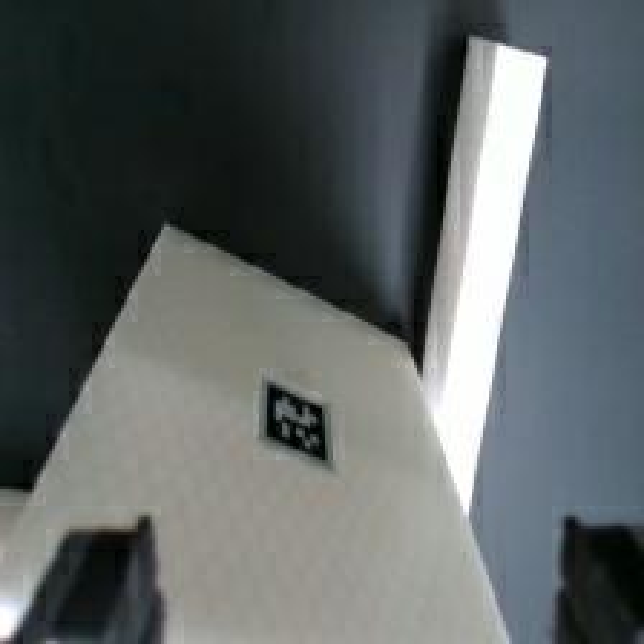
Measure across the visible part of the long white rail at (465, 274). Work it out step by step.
Real span ≈ 3.4 cm
Edge pixels: (435, 270), (506, 281)
Span in pixels = √((506 - 435)² + (281 - 270)²) = 72 px
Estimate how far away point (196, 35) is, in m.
0.190
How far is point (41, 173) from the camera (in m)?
0.196
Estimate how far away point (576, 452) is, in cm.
25.1
